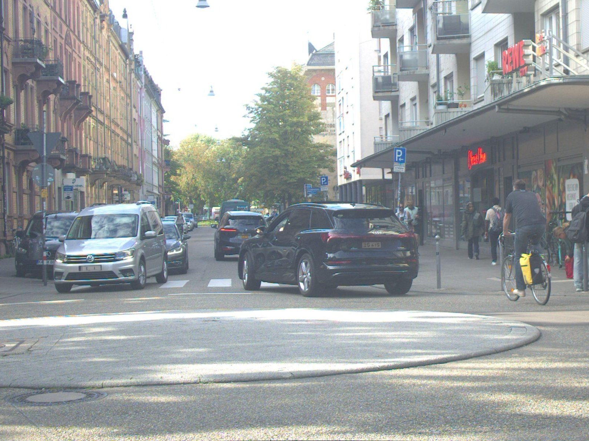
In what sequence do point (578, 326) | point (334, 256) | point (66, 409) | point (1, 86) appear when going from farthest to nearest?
point (1, 86)
point (334, 256)
point (578, 326)
point (66, 409)

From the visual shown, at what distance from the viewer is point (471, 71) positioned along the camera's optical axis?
39661 mm

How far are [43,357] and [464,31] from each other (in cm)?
2775

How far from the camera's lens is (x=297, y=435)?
8.07 m

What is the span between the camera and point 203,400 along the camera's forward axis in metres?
9.64

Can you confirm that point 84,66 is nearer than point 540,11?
No

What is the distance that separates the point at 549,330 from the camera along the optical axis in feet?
45.8

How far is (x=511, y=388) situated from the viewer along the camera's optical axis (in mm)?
9679

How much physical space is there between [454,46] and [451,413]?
30399mm

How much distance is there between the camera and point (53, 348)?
497 inches

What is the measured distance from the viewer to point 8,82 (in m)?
48.0

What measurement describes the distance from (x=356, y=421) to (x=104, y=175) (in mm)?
72620

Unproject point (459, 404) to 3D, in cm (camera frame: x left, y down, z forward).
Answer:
(-119, 132, 909)

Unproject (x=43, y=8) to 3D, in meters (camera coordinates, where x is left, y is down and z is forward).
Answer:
(11.32, -9.54, 57.07)

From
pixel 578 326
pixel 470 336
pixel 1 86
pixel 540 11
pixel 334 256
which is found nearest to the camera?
pixel 470 336

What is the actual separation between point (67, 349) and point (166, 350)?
3.60ft

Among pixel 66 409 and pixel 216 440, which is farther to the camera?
pixel 66 409

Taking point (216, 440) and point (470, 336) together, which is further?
point (470, 336)

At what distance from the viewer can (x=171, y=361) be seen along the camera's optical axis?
1127cm

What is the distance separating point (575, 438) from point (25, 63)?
46442 mm

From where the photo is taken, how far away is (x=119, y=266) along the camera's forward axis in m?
25.0

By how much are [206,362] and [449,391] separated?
8.71 feet

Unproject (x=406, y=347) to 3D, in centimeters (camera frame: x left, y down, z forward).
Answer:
(-106, 120, 1194)
